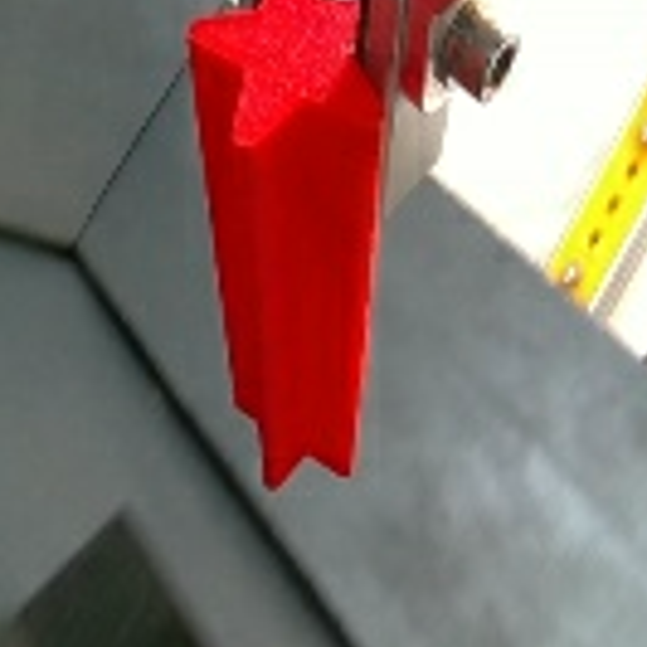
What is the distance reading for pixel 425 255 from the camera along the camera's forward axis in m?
0.446

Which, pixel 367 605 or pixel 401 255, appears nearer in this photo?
pixel 367 605

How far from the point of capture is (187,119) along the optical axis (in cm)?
50.7

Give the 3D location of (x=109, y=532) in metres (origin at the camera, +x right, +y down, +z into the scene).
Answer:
(-0.066, 0.048, 0.236)

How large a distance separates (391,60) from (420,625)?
253 mm

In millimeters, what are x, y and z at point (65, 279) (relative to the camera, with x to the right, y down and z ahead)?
(-149, -19, 433)

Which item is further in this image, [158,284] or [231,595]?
[158,284]

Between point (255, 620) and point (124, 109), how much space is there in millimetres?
278

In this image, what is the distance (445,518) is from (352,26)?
26.0cm

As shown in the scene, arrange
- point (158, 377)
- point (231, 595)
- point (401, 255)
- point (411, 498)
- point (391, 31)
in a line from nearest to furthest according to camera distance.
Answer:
1. point (391, 31)
2. point (231, 595)
3. point (411, 498)
4. point (158, 377)
5. point (401, 255)

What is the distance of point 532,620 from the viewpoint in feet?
1.106

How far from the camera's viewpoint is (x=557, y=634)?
1.096ft

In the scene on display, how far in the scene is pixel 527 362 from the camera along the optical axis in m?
0.408

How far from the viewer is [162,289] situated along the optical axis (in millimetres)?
432

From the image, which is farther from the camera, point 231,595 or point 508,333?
point 508,333

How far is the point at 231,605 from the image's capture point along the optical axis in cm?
31.3

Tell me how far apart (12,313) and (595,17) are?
0.396 metres

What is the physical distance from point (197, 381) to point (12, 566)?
0.520 ft

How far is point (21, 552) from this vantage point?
0.840 feet

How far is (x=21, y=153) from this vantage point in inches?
16.45

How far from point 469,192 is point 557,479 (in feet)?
0.730

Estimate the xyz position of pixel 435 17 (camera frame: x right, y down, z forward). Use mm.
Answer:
(16, -34, 112)

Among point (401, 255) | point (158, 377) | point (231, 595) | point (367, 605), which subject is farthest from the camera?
point (401, 255)
